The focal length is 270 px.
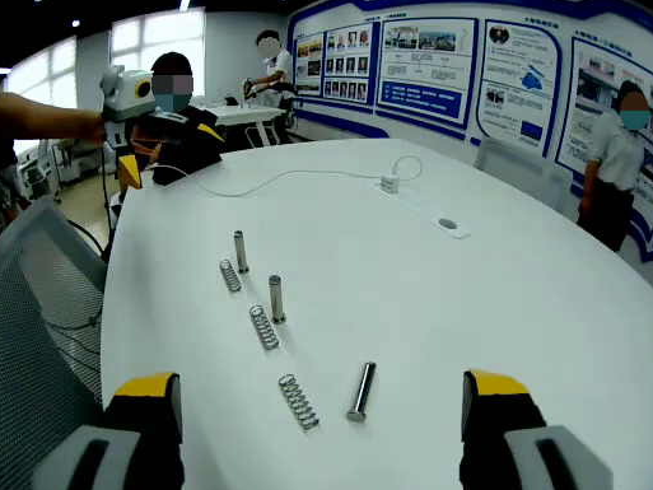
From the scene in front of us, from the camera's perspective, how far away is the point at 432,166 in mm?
855

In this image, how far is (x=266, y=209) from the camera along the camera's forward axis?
0.497m

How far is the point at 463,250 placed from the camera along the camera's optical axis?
418 millimetres

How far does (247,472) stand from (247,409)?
0.059m

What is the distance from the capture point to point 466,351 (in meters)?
0.248

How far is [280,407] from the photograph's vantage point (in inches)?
7.67

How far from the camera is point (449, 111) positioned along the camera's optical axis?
6.521 ft

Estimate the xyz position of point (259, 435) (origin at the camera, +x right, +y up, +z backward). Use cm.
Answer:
(-5.3, -15.2, -17.1)

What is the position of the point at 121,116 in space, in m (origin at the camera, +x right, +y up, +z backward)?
(-0.250, 0.160, -0.230)

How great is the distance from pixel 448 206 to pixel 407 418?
494mm

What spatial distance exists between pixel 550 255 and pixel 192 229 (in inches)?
28.08

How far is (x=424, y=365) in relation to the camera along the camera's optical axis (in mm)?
236

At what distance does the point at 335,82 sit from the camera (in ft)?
10.312

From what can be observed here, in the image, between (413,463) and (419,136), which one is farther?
(419,136)

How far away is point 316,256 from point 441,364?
0.221 meters

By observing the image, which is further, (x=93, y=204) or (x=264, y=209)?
(x=93, y=204)

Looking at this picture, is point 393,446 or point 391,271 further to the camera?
point 391,271
